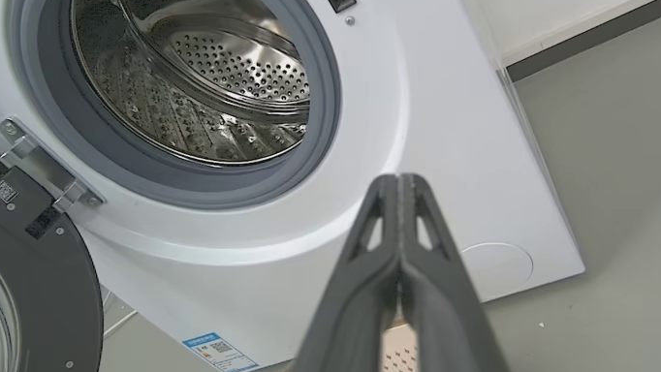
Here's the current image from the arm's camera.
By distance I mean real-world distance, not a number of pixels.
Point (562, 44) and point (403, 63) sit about 70.4 centimetres from each other.
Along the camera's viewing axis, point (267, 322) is 73.2 centimetres out.
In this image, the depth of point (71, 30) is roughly 55.5 centimetres.
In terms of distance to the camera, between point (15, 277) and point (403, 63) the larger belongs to point (15, 277).
